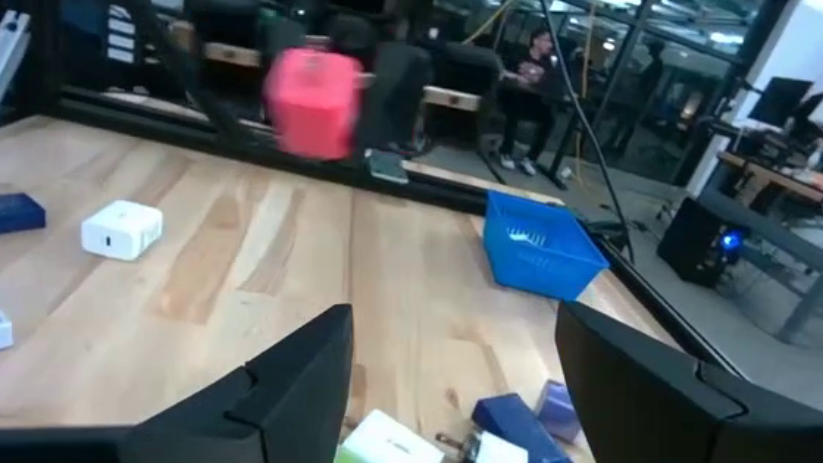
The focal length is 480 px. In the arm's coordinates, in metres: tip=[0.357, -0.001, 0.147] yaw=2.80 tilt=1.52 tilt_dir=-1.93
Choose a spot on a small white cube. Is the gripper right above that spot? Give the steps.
Small white cube: at (121, 230)
Spot straight below the gripper: below the picture
Offset right in the picture ≈ -0.208 m
Offset up in the picture ≈ 0.233 m
Picture right, in the arm's axes = (cos(yaw), sin(yaw)) = (cos(2.80), sin(2.80)) = (-0.942, 0.335)
Picture up, in the arm's axes = (-sin(yaw), cos(yaw)) = (-0.335, -0.942)
Move = offset right × picture right + offset up × picture up = -0.208 × (-0.942, 0.335) + 0.233 × (-0.335, -0.942) = (0.118, -0.289) m
Goal = tip + move = (0.357, -0.001) + (0.118, -0.289) = (0.475, -0.290) m
Distance to move = √(0.118² + (-0.289)²) = 0.312 m
Lined up (within 0.02 m)? 0.312 ≥ 0.02, so no
